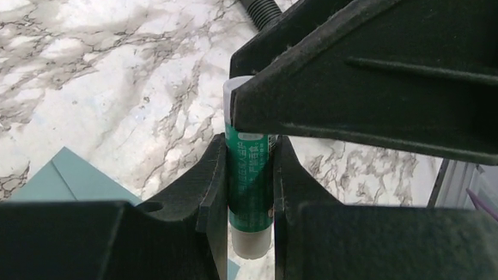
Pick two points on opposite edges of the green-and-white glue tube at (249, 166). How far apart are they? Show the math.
Physical size ≈ 1.3 cm
Opposite edges: (227, 168), (271, 166)
Size in the image = √((271 − 227)² + (168 − 166)²) = 44 px
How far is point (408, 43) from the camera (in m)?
0.094
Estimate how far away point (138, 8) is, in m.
0.449
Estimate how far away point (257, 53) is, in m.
0.129
